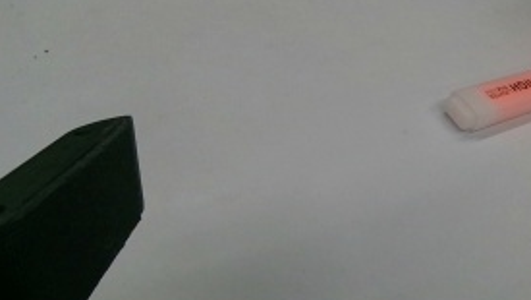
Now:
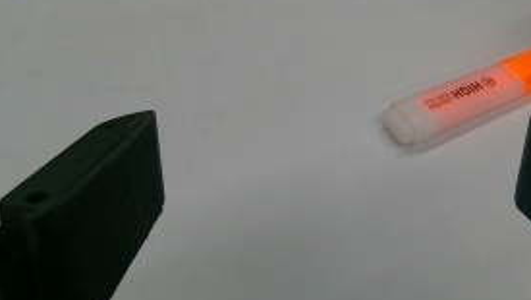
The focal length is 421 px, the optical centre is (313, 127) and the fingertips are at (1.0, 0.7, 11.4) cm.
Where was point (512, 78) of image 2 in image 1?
out of view
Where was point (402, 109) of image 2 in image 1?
[463, 97]
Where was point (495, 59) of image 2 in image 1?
out of view
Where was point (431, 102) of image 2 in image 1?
[491, 93]
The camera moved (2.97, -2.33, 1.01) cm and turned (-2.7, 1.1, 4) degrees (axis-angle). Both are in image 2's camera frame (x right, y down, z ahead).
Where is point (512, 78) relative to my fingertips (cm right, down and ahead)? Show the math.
Match in image 1: out of view, so can't triangulate
Depth by eye ~ 23.3 cm
Right of the camera = (x - centre x) * depth / focal length = (512 - 313) * 23.3 / 421 = 11.0 cm
Down from the camera = (y - centre y) * depth / focal length = (78 - 127) * 23.3 / 421 = -2.7 cm
From the fingertips = (right, down, depth) - fingertips = (11.0, -2.7, 23.3) - (1.0, 0.7, 11.4) = (10.0, -3.4, 11.9) cm
Between the fingers? no
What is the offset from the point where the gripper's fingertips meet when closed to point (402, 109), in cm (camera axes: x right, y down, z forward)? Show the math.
Match in image 1: (463, 97)
Lens distortion: small
With the camera's turn undone = (463, 97) rotated by (2.7, -1.1, -4) degrees = (452, 67)
Disparity in x = 452 - 402 = 50 px
Pixels from centre = 452 - 313 = 139 px
Depth = (focal length * move right - pixels from centre * move ahead) / disparity = (421 * 2.97 - 139 * 1.01) / 50 = (1250.37 - 140.39) / 50 = 1109.98 / 50 = 22.2 cm
Right of the camera = (x - centre x) * depth / focal length = (402 - 313) * 22.2 / 421 = 4.7 cm
Down from the camera = (y - centre y) * depth / focal length = (109 - 127) * 22.2 / 421 = -0.9 cm
From the fingertips = (right, down, depth) - fingertips = (4.7, -0.9, 22.2) - (1.0, 0.7, 11.4) = (3.7, -1.6, 10.8) cm
Between the fingers? no
